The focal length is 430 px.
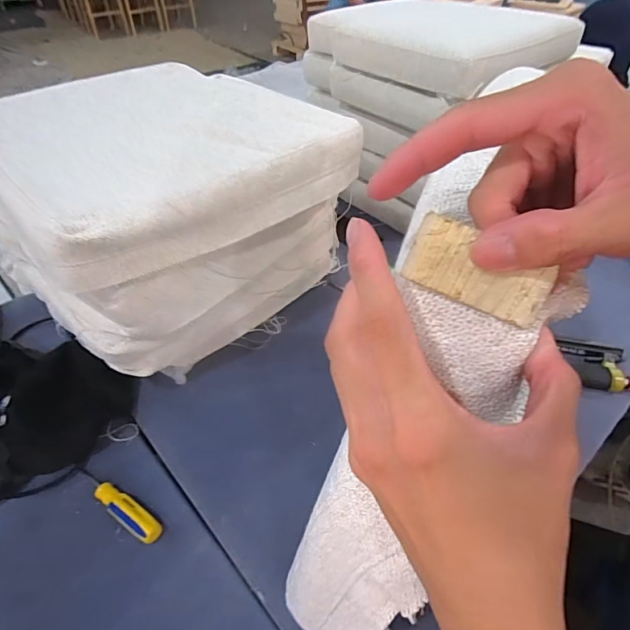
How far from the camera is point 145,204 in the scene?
0.548 m

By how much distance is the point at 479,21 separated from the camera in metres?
1.127

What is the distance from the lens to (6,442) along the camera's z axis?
0.647 m

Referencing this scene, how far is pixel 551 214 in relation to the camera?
6.30 inches

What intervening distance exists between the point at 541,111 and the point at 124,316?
1.835 ft

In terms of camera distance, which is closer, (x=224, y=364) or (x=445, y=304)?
(x=445, y=304)

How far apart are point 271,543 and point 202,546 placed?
9.7 centimetres

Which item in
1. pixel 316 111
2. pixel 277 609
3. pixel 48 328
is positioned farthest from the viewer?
pixel 48 328

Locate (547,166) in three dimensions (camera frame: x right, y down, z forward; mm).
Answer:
(98, -62, 179)

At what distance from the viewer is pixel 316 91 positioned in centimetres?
114.3

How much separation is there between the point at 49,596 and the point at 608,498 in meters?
1.592

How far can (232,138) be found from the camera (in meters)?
0.685

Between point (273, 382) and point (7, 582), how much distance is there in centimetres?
45.9

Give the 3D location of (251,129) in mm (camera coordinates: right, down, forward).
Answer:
(-102, -296, 704)

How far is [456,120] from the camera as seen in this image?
0.165m

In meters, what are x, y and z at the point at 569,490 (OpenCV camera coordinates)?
(0.097, 0.067, 0.157)

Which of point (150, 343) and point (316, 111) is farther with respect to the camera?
point (316, 111)

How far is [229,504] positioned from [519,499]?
56.2cm

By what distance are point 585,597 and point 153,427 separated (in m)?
0.623

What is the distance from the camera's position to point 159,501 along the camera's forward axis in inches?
24.68

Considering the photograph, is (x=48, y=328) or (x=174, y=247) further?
(x=48, y=328)

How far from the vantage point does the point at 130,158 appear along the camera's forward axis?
2.053 feet

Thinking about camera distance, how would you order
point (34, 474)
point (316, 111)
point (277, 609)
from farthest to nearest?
1. point (316, 111)
2. point (34, 474)
3. point (277, 609)
